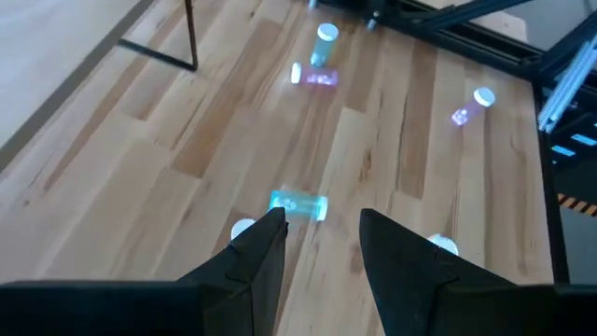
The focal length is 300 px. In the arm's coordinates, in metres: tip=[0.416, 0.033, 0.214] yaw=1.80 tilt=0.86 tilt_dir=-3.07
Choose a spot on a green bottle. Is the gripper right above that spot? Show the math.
Green bottle: pixel (299, 204)
Going straight down, the gripper lands at: (270, 295)
Gap right in the image: about 0.029 m
Gap up in the image: about 0.096 m
Image right, in the arm's axes = (cos(yaw), sin(yaw)) = (cos(1.80), sin(1.80)) = (-0.227, 0.974)
Image up, in the arm's axes = (-sin(yaw), cos(yaw)) = (-0.974, -0.227)
Move = gap right * image right + gap up * image up = 0.029 * (-0.227, 0.974) + 0.096 * (-0.974, -0.227) = (-0.100, 0.006) m
Goal = tip + move = (0.416, 0.033) + (-0.100, 0.006) = (0.316, 0.039) m
Length of the move = sqrt((-0.100)^2 + 0.006^2) = 0.100 m
Lined up (within 0.02 m)? 0.100 >= 0.02, so no
